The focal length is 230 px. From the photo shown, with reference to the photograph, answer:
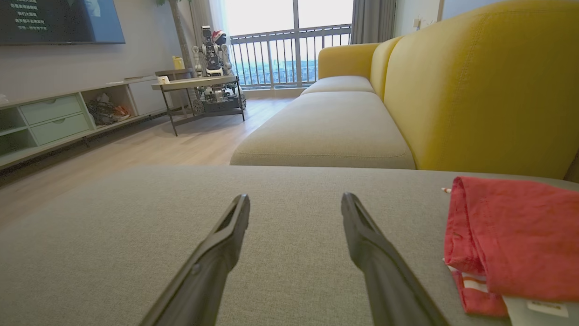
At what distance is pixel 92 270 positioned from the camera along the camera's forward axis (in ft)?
0.874

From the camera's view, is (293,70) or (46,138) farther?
(293,70)

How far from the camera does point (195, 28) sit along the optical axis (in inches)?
149.31

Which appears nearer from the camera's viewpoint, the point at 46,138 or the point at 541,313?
the point at 541,313

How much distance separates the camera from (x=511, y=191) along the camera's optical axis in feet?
0.723

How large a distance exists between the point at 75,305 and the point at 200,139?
1.973 m

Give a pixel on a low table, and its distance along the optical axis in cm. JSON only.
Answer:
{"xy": [198, 82], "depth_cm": 209.6}

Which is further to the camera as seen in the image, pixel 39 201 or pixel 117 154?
pixel 117 154

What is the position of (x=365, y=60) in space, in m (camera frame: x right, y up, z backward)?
(0.833, 1.122, -2.599)

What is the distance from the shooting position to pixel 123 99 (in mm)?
2383

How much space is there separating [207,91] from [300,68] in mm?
1609

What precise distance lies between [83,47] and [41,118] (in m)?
0.968

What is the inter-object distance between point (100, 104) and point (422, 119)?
2.820m

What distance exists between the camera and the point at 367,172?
1.482 feet

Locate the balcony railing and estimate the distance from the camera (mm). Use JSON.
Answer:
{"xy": [291, 54], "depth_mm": 3885}

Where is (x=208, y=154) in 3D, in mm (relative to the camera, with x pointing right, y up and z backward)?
(-593, 59, -1708)

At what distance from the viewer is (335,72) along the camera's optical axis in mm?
2781

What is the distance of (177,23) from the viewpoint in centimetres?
314.8

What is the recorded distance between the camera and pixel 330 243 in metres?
0.267
